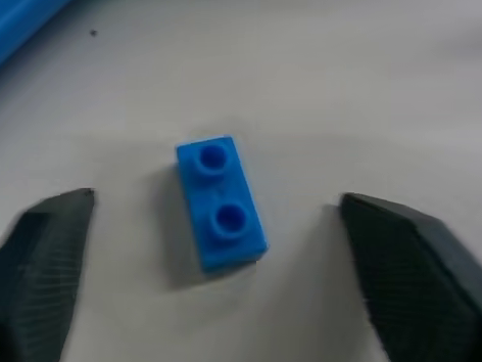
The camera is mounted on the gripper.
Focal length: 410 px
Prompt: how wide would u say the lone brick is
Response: 1.6 centimetres.

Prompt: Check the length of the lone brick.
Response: 3.2 centimetres.

